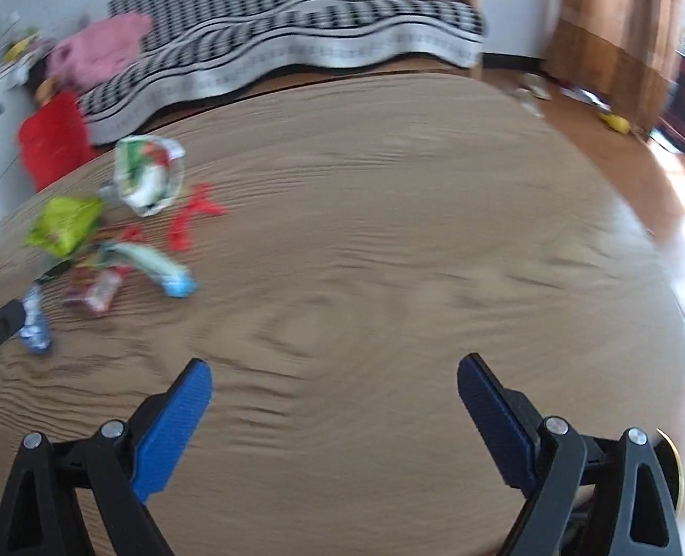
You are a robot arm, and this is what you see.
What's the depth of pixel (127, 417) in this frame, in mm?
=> 165 mm
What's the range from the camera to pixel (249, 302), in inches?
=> 8.2 in
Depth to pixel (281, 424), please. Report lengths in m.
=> 0.159 m
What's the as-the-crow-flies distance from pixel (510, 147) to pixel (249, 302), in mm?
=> 283 mm
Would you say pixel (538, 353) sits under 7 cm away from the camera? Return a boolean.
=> false
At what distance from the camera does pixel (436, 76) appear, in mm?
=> 399 mm
